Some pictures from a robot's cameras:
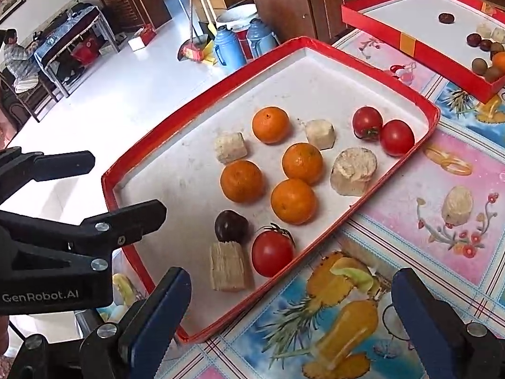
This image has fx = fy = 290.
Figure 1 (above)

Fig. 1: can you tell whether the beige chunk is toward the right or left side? right
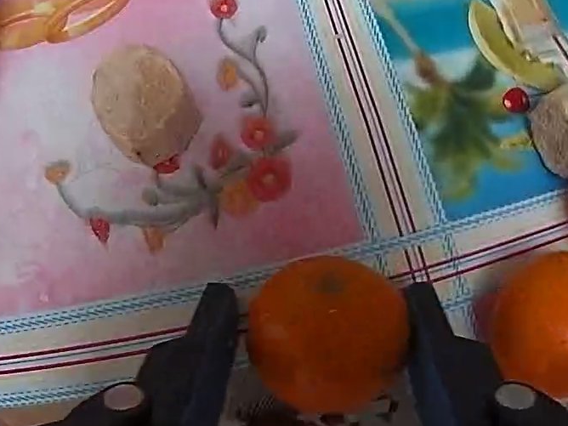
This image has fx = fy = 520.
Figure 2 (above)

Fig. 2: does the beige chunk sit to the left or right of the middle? left
